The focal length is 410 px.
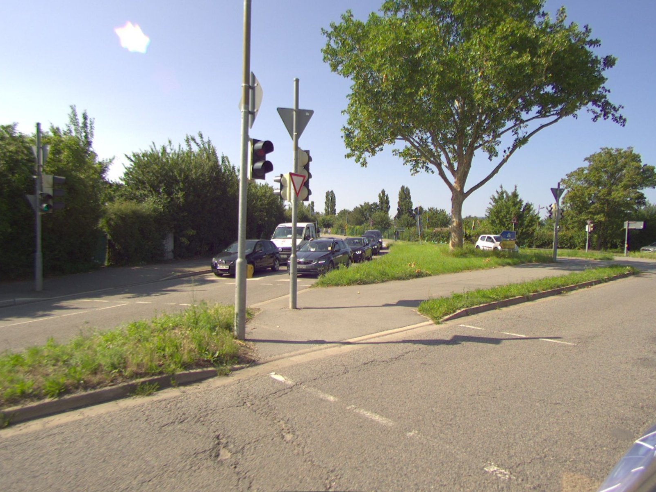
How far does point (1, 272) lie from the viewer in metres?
12.9

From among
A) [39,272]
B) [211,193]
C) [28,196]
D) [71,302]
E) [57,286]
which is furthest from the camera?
[211,193]

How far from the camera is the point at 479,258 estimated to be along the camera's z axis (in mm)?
20563

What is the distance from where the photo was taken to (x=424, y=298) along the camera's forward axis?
9.95 meters

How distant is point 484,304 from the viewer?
29.4 feet

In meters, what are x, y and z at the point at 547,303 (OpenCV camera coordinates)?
(5.20, 1.31, 9.77)

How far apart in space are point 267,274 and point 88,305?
8210mm

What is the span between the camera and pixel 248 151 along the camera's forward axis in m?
5.94

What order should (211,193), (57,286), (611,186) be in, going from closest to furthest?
(57,286) → (211,193) → (611,186)

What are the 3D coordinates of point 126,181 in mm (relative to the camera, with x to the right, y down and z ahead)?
(-10992, -3383, 21981)

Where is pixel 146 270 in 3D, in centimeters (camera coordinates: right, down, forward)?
(-756, 98, 1681)

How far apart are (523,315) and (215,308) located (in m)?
6.23

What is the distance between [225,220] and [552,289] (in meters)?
18.4

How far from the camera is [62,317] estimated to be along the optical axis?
8541mm

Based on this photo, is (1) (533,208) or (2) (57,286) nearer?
(2) (57,286)

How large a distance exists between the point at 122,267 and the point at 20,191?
18.8 ft

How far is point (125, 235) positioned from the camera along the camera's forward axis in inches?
705

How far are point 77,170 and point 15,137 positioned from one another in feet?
7.37

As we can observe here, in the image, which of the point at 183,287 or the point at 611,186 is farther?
the point at 611,186

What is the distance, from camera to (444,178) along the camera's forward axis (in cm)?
2223

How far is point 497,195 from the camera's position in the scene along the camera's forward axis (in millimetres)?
51416

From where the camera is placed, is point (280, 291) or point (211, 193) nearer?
point (280, 291)

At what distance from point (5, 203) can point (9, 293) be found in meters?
2.75
